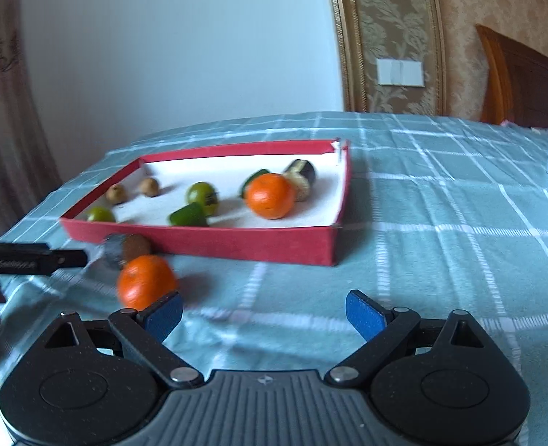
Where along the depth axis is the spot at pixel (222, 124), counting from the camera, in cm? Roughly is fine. ~65 cm.
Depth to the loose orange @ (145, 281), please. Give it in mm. ~156 mm.
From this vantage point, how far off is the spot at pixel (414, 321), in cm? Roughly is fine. ~8 cm.
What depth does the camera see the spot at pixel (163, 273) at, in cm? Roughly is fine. ~17 cm.
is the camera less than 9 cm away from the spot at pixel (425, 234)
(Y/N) N.
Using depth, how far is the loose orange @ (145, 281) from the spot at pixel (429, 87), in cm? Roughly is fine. ~100 cm.
